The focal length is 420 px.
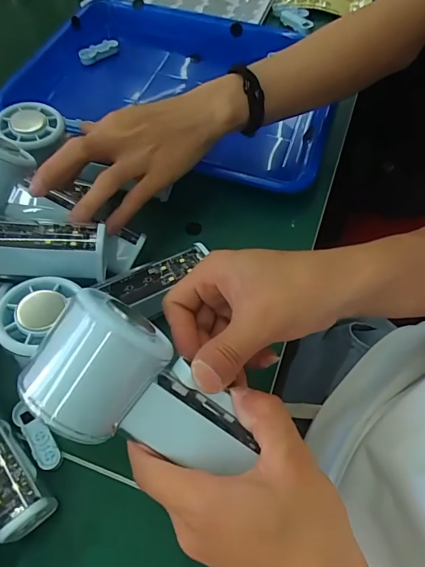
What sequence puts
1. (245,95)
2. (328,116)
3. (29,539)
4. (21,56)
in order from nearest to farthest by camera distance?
1. (29,539)
2. (245,95)
3. (328,116)
4. (21,56)

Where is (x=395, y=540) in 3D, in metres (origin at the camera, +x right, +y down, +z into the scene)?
(0.102, 0.143, 0.231)

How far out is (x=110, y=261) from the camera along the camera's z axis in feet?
1.05

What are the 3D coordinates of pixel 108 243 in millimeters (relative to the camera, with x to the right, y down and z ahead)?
(-78, -30, 312)

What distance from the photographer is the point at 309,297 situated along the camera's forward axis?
220mm

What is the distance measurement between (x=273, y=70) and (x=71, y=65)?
0.822 ft

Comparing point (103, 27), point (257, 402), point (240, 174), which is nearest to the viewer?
point (257, 402)

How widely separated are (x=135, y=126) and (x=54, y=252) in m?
0.11

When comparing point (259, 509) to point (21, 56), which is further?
point (21, 56)

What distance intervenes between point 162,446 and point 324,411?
178 millimetres

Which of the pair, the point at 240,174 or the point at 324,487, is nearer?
the point at 324,487

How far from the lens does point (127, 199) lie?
30.3 centimetres

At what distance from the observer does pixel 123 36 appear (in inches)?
19.94

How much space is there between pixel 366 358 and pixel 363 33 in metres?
0.28

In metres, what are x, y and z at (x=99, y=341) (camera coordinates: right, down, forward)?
(-0.051, 0.026, 0.186)

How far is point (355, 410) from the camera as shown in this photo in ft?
1.07

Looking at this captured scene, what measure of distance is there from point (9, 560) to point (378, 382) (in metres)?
0.28

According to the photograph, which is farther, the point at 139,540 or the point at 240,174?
the point at 240,174

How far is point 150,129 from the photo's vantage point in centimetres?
30.6

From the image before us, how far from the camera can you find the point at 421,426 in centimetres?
24.3

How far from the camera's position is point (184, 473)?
200 mm

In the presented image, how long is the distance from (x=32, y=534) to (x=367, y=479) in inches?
8.13

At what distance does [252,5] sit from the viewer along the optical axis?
56.4 cm
